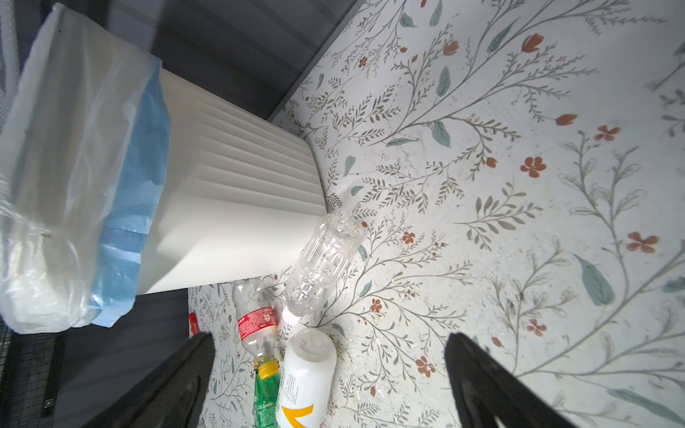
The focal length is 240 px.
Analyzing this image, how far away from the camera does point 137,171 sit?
0.183 m

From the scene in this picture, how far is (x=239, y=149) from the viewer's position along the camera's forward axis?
28.0 cm

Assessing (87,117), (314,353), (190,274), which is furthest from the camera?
(314,353)

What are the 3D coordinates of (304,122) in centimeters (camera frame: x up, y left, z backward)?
(14.7, 4.7, -43.3)

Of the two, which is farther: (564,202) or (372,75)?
(372,75)

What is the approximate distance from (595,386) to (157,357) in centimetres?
93.2

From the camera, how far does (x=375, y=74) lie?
1.092ft

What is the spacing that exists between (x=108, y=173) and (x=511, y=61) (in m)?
0.346

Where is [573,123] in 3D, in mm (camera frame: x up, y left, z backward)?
(63, -192, -189)

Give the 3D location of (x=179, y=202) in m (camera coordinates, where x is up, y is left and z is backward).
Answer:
(0.006, 0.131, -0.209)

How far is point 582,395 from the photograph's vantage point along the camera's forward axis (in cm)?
17.2

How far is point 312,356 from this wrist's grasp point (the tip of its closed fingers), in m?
0.228

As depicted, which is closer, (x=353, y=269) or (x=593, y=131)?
(x=593, y=131)

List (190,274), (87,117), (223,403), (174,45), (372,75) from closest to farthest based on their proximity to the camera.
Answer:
(87,117) → (190,274) → (372,75) → (174,45) → (223,403)

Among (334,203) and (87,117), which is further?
(334,203)

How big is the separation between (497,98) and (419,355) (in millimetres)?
253

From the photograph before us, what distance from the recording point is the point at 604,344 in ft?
0.549

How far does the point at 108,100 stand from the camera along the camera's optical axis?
0.184 meters

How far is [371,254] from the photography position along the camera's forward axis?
1.015ft

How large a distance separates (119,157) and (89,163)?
0.68 inches

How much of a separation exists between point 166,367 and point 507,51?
1.061 ft

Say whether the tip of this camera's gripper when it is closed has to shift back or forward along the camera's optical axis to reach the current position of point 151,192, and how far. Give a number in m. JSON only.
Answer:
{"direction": "forward", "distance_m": 0.093}

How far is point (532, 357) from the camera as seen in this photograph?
7.56 inches

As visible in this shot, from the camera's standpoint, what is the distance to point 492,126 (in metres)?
0.228

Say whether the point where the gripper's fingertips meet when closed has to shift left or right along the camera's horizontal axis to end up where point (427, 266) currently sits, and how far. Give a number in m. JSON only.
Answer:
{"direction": "right", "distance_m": 0.105}

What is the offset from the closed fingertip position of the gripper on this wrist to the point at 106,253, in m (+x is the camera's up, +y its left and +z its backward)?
(0.021, 0.161, -0.079)

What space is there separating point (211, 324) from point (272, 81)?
575 millimetres
